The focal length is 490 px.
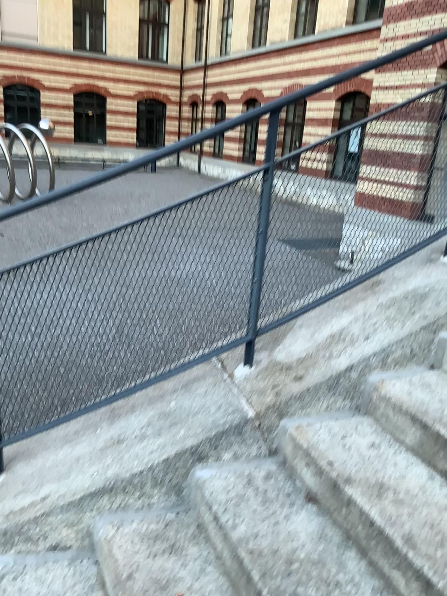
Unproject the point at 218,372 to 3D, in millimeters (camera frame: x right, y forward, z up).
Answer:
(-15, 2025, -332)

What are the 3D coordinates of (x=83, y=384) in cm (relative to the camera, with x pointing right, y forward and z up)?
(-52, 185, -35)

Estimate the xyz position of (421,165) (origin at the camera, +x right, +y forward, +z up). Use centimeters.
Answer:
(81, 201, 51)

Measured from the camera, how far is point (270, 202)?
1.79 metres

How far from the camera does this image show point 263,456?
173cm

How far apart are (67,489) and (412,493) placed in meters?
1.09

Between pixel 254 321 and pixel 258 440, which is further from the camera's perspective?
pixel 254 321

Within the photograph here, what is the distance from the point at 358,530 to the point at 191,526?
0.54m

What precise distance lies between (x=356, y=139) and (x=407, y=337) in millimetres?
760

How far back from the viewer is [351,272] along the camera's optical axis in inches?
80.5

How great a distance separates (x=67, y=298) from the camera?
173 centimetres

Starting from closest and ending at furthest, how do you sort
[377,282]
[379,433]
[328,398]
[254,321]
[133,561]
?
[133,561]
[379,433]
[328,398]
[254,321]
[377,282]

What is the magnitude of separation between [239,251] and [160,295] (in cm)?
33

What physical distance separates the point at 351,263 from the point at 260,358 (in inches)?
21.2

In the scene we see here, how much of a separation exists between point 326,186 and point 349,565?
1.25m

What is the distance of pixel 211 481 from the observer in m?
1.68

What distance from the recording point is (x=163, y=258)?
1.75 m

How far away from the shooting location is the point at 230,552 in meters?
1.45

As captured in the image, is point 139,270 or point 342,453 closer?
point 342,453

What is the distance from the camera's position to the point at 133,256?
1725 millimetres

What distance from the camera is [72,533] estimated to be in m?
1.64

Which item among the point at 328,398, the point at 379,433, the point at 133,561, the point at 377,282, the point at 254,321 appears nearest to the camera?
the point at 133,561

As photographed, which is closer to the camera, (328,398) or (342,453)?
(342,453)
